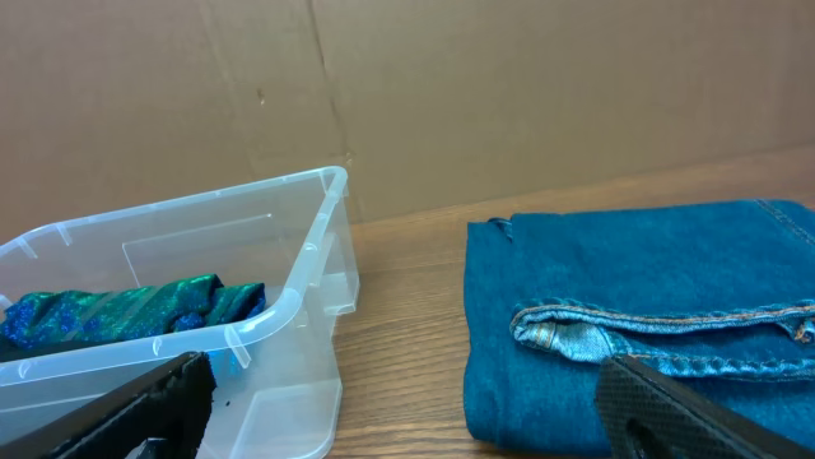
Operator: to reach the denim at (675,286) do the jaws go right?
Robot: Yes.
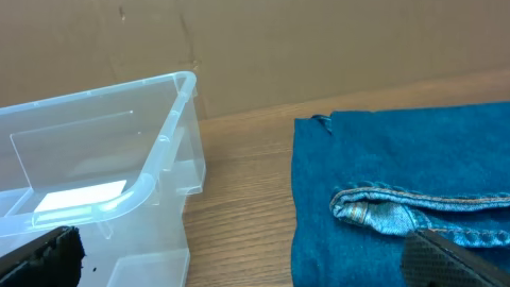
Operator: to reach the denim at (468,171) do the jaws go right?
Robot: Yes.
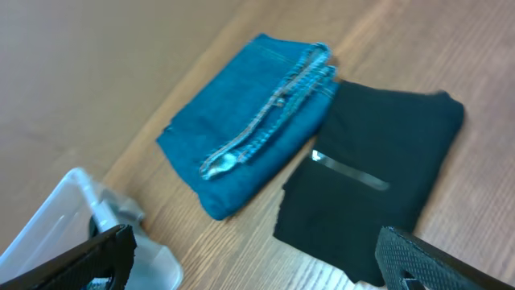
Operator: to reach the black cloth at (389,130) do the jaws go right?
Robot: Yes.
